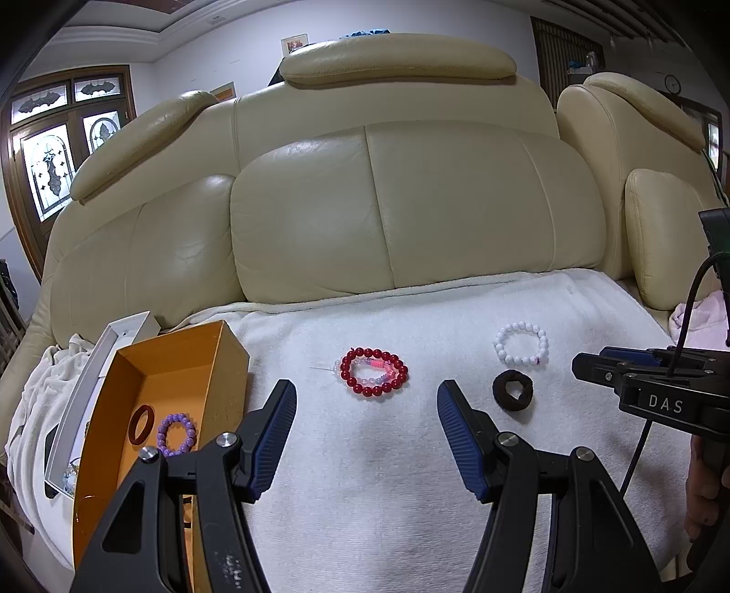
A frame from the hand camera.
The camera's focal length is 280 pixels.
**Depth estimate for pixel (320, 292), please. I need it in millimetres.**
387

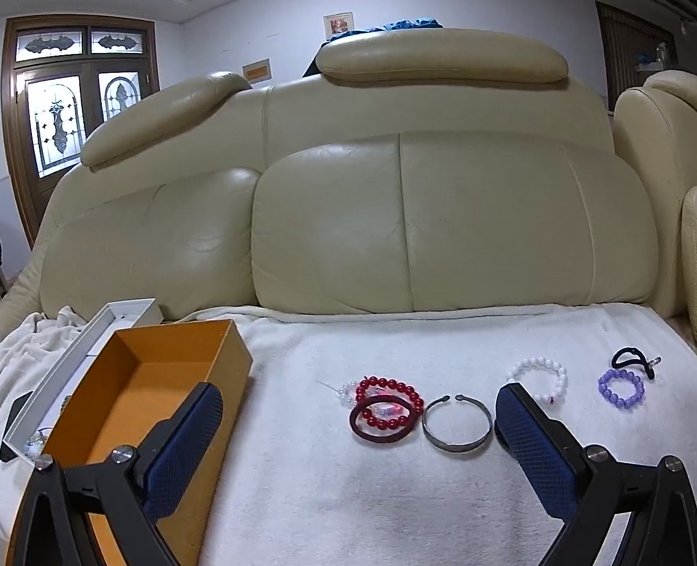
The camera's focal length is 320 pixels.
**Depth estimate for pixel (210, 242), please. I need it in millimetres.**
496

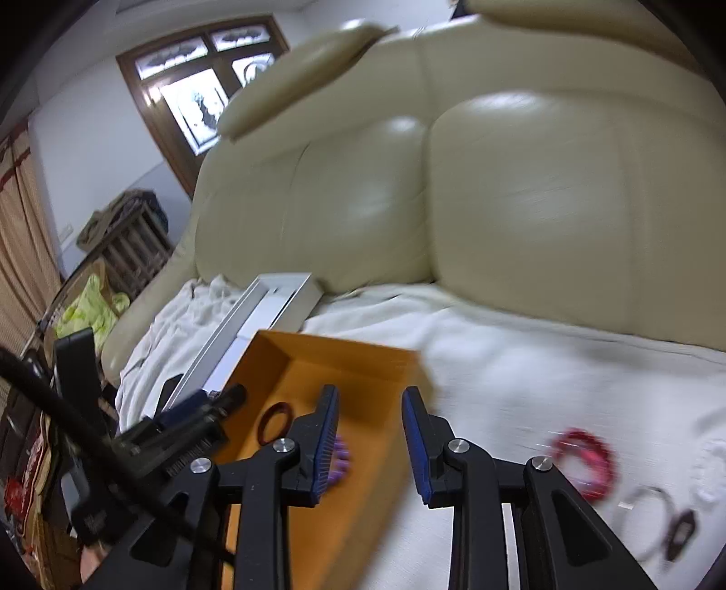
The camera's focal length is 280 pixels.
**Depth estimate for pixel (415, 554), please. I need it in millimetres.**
140

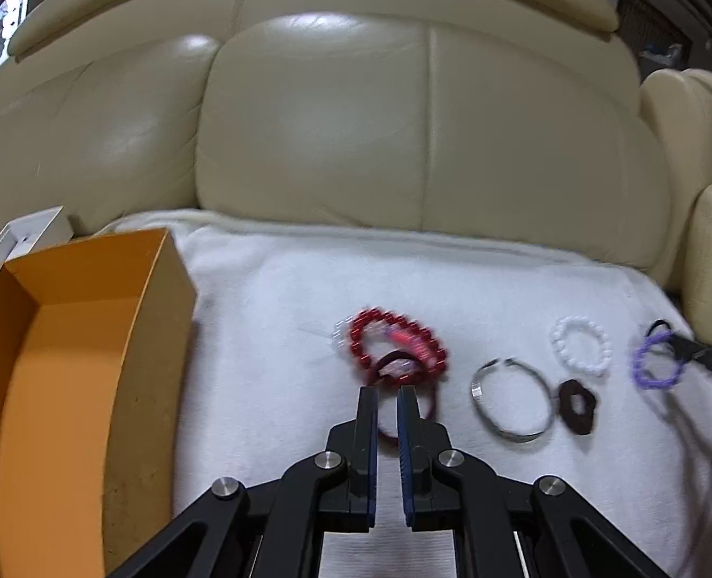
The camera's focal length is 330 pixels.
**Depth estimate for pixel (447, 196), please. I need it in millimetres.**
292

